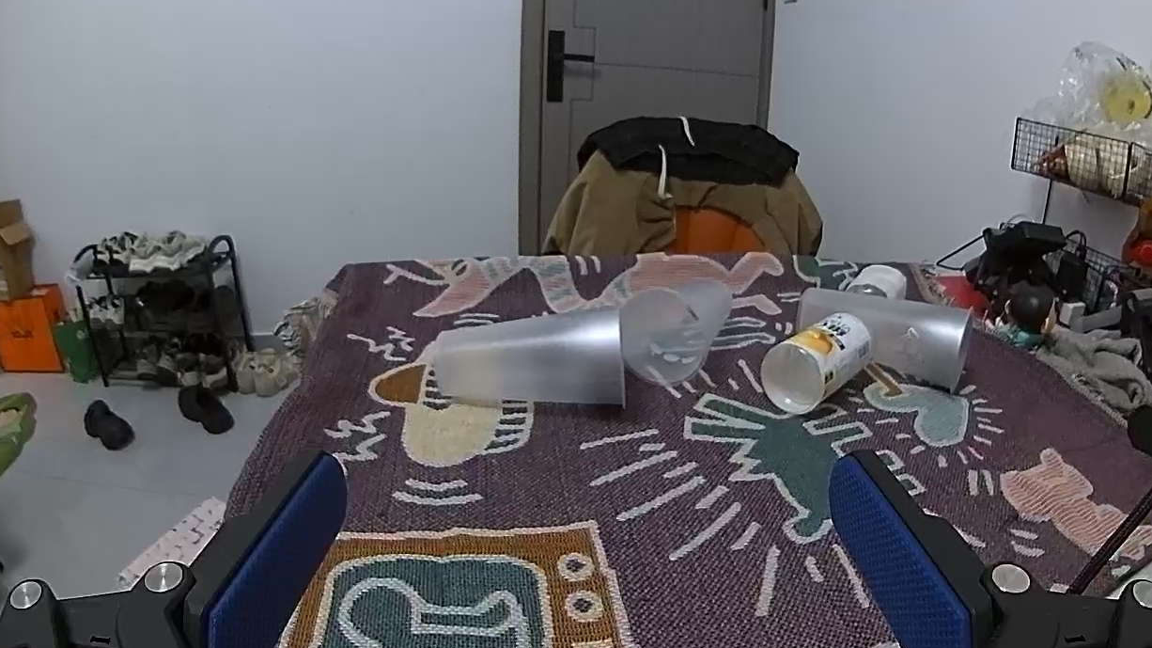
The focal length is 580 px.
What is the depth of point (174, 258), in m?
1.537
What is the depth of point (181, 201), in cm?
166.8
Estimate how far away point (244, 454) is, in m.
1.421
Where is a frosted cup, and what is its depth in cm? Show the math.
Pixel: (560, 357)
Endpoints: (524, 319), (531, 400)
Size in the image = √((531 − 524)² + (400 − 319)²) = 81 px
Actual size ≈ 6.5 cm
Distance = focal length × actual size ÷ size in the image = 580 × 6.5 ÷ 81 = 46.5 cm
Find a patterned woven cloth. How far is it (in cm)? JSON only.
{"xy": [560, 616], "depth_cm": 27.1}
